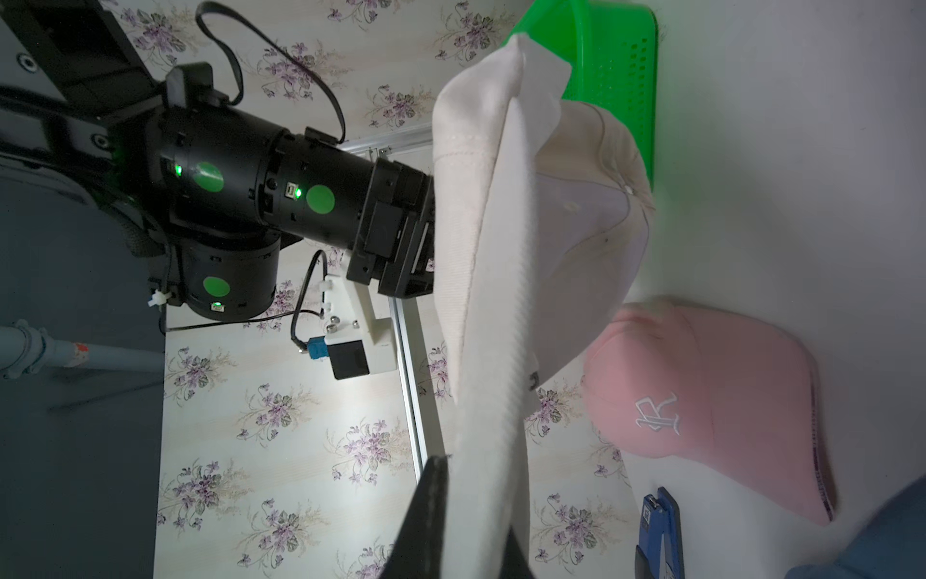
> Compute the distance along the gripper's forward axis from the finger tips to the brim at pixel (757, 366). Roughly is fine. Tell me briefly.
144 mm more.
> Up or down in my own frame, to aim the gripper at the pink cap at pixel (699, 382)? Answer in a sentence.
Go down.
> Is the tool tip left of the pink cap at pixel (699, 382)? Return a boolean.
True
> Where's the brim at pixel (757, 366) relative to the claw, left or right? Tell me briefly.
Hmm, right.
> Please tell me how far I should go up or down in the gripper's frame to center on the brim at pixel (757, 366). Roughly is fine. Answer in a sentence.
It's 86 mm down.
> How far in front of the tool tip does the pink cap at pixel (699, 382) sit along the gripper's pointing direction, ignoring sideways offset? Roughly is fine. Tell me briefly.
171 mm or so.
